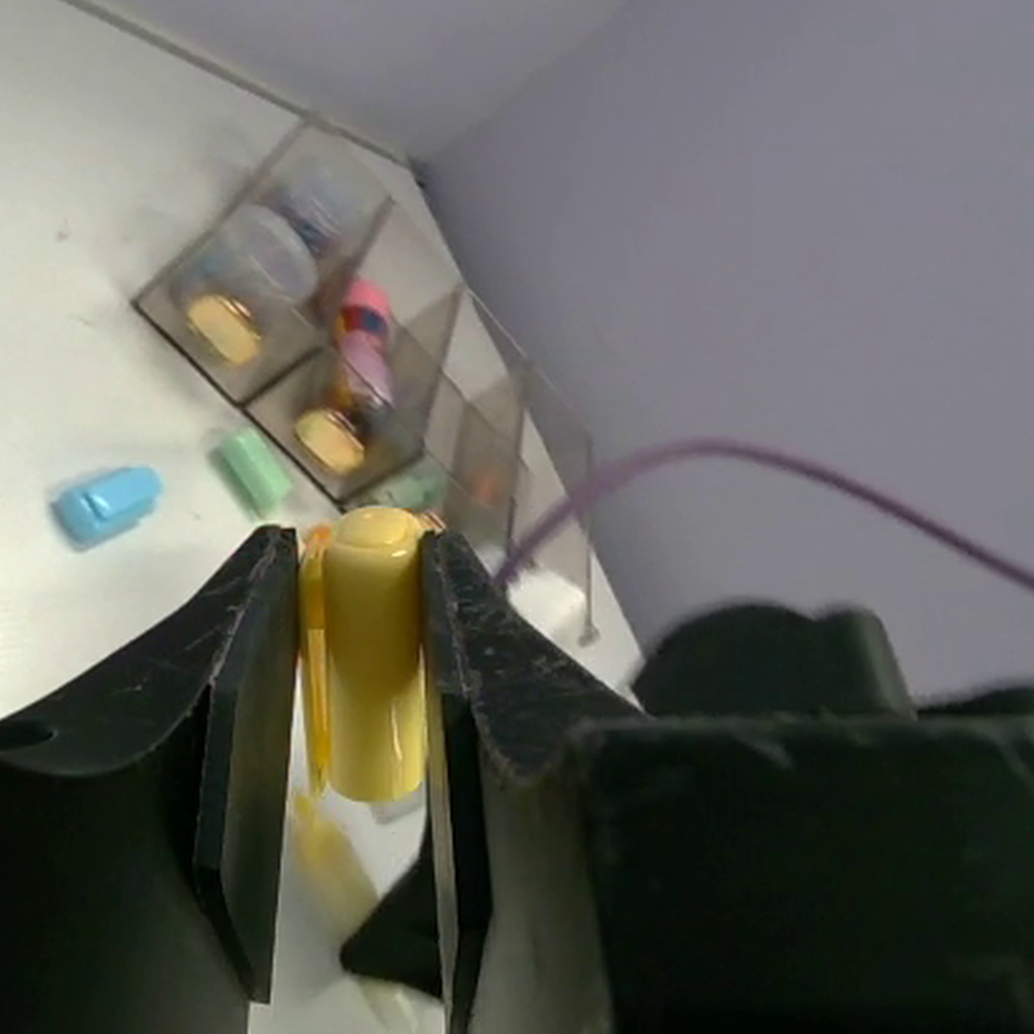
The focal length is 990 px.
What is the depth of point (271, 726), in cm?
7.6
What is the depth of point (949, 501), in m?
0.711
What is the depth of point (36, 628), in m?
0.360
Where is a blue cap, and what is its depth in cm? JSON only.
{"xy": [97, 509], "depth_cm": 39.1}
